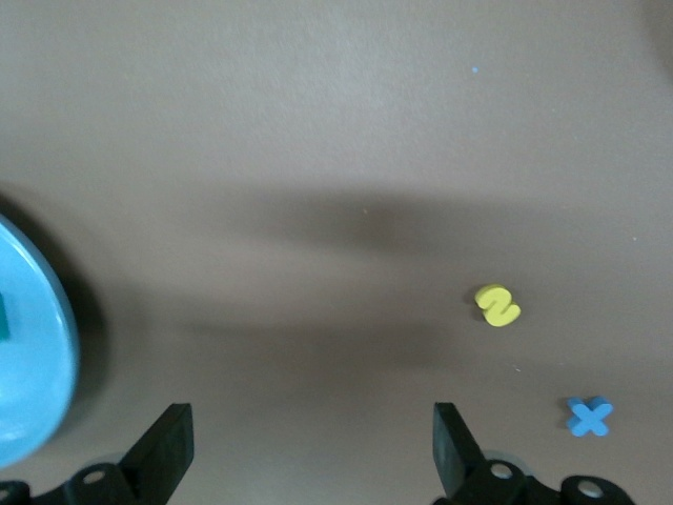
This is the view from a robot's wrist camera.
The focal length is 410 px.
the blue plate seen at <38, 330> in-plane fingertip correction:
Left 18.1 cm; up 0.7 cm
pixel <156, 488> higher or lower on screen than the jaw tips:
Lower
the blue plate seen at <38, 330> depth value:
25.6 cm
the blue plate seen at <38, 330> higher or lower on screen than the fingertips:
Higher
